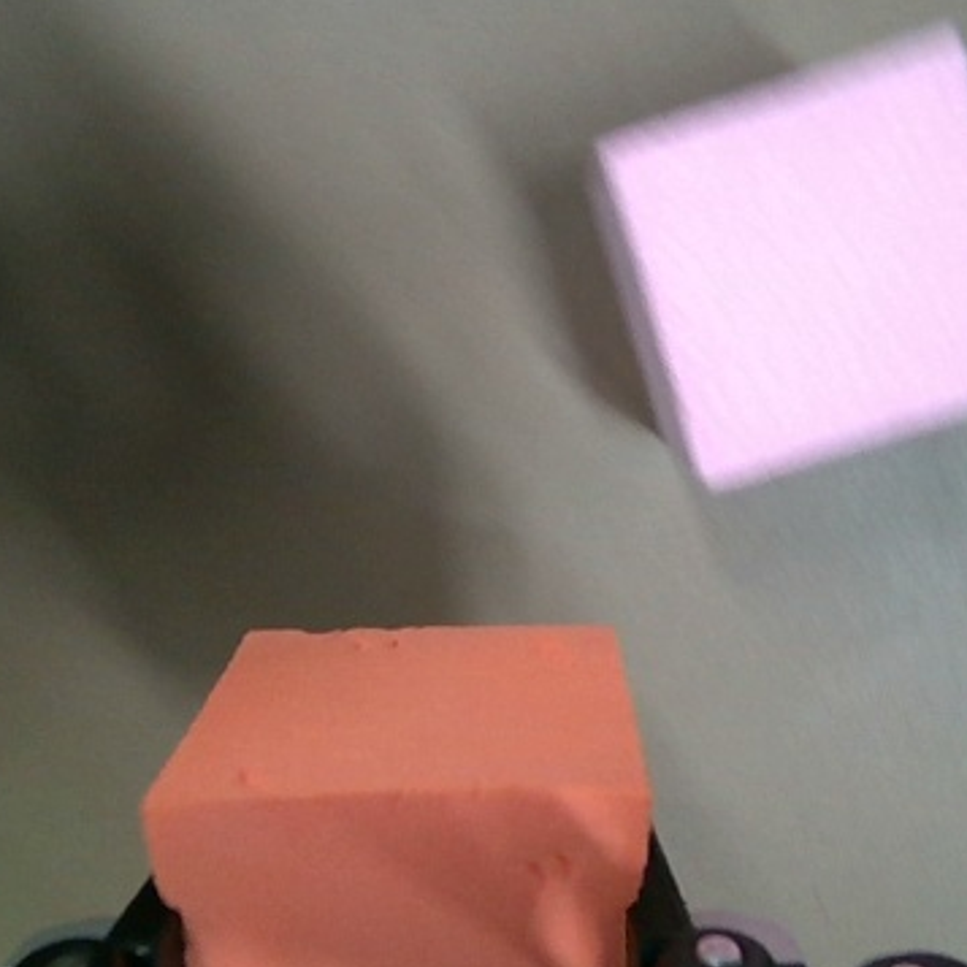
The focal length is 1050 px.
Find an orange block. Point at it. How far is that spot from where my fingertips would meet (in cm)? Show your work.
Where the fingertips would meet: at (422, 849), depth ≈ 16.4 cm
Orange block: at (396, 822), depth ≈ 12.6 cm
Ahead = object depth − fingertip depth = 12.6 − 16.4 = -3.8 cm
Right of the fingertips ≈ -0.1 cm
Down from the fingertips ≈ -1.7 cm
Total distance = √(ahead² + right² + down²) = √((-3.8)² + (-0.1)² + (-1.7)²) = 4.2 cm
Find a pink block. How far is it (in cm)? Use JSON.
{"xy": [813, 258], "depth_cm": 16.9}
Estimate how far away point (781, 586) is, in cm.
24.1
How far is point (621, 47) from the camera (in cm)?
22.4
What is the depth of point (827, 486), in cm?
23.7
